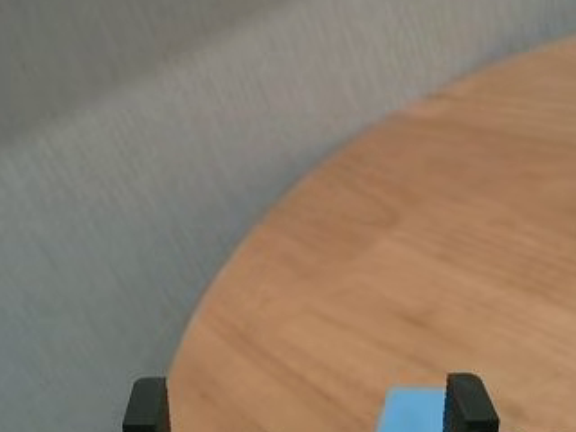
Prompt: Verify: pixel <335, 386> has smaller depth from the camera than pixel <531, 144>. Answer in JSON.
Response: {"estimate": true}

Prompt: How much distance separates the camera from pixel <108, 375>? (in cm) Answer in JSON.
Response: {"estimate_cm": 56.2}

Prompt: From where this photo was taken, how far away is pixel <380, 72>? (in cm) Answer in JSON.
Response: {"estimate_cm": 55.1}

Prompt: Which object has the greater depth, pixel <495, 328> or pixel <378, 71>? Answer in JSON.
Response: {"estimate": "pixel <378, 71>"}

Prompt: How far is pixel <378, 71> from pixel <335, 386>? (in cm) Answer in JSON.
Response: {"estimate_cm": 28.2}

Prompt: What's the distance to pixel <202, 423> from the camera position? (in cm) Answer in JSON.
Response: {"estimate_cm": 36.6}

